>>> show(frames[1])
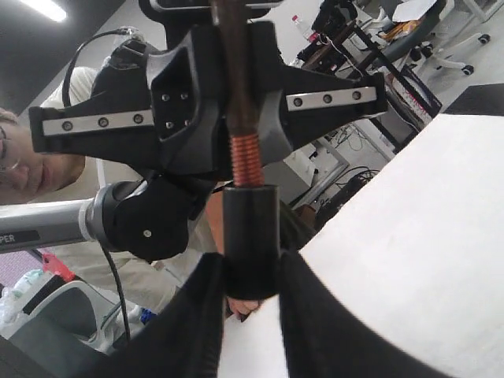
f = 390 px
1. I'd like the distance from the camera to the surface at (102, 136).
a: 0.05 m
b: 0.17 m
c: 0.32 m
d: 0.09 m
b
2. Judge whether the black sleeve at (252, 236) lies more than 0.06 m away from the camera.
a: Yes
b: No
a
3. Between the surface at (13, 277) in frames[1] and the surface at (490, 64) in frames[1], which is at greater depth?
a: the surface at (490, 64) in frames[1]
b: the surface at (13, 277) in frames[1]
b
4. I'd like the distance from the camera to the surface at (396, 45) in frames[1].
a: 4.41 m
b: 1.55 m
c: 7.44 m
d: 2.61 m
d
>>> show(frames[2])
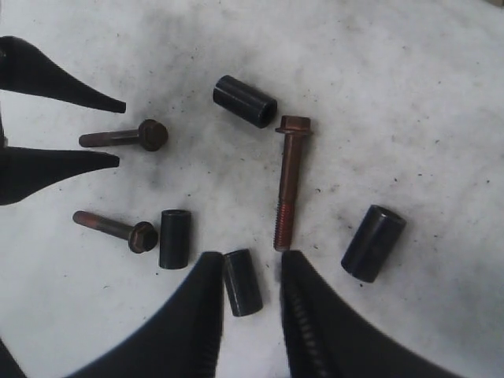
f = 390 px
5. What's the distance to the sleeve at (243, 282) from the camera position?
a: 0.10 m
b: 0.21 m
b
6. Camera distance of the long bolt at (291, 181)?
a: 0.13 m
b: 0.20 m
b
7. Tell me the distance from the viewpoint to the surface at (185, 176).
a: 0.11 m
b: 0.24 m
b
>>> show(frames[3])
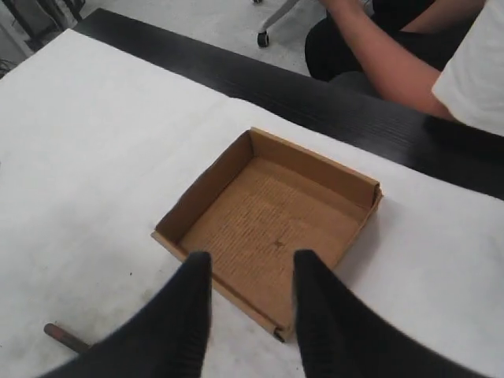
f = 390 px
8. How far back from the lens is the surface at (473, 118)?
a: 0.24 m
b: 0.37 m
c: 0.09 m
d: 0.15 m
b
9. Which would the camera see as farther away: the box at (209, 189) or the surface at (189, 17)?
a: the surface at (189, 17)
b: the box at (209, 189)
a
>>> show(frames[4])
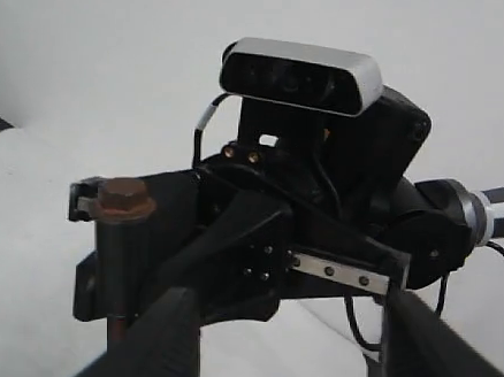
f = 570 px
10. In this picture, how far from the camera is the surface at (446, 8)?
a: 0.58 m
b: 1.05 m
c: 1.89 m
a
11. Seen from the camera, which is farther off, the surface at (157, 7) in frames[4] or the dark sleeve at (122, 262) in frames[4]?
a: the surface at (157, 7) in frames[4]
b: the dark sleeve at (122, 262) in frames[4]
a
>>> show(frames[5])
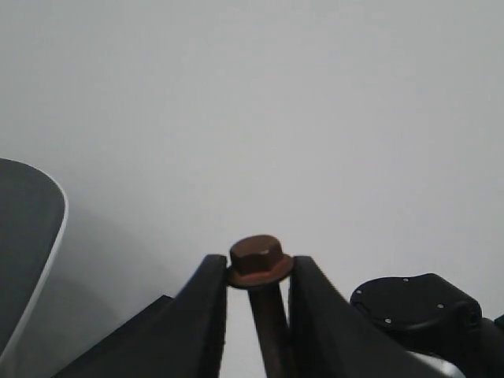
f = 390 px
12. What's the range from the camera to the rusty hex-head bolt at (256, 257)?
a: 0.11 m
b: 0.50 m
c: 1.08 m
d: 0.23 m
a
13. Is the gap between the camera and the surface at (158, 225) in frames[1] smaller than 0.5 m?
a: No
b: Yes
b
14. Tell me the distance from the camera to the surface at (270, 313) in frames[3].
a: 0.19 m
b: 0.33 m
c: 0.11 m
b
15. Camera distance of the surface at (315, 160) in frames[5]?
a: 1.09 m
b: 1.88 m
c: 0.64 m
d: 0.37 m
c
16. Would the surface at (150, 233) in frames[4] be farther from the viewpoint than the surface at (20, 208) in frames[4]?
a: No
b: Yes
a
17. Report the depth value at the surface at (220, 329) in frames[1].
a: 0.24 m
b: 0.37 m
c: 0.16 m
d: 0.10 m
d
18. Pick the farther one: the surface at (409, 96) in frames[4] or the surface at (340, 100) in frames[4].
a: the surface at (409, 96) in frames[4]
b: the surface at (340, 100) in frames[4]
a
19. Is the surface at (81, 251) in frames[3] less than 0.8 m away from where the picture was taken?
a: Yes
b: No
a
